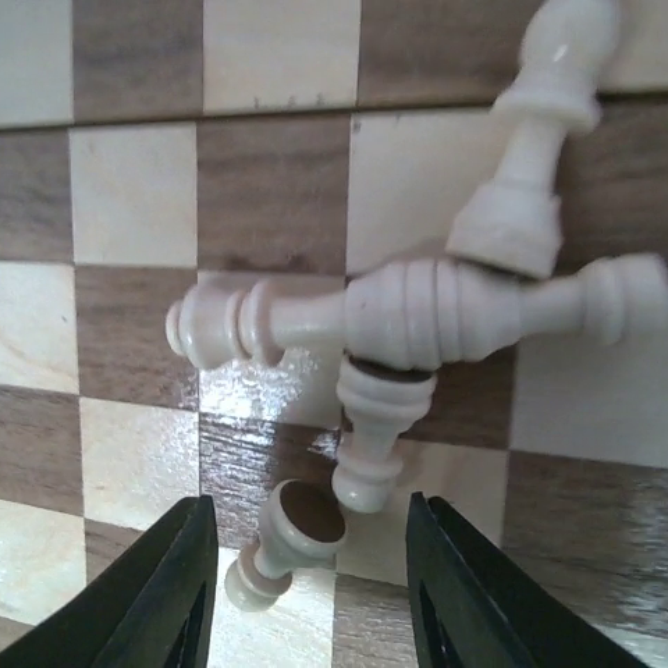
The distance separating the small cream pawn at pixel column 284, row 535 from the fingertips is 0.5 cm.
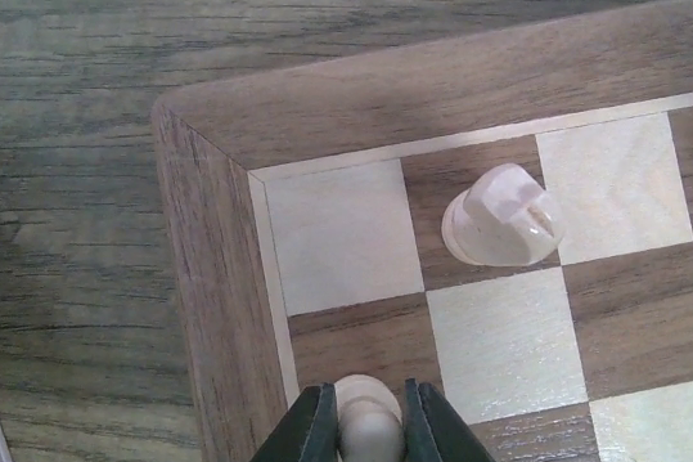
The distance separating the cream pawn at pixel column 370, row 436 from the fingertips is 0.9 cm.
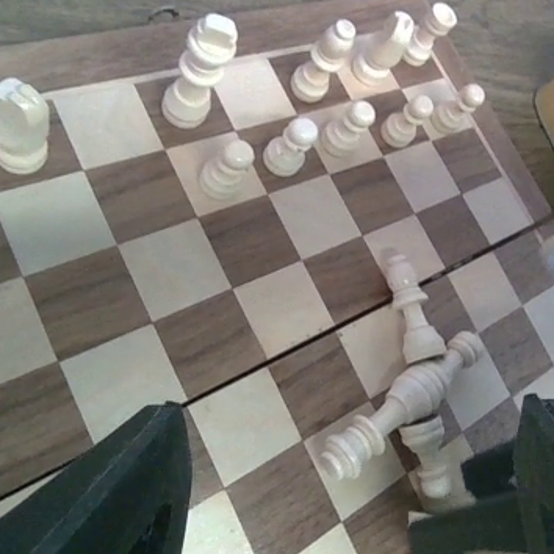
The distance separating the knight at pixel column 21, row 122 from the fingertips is 14.5 cm.
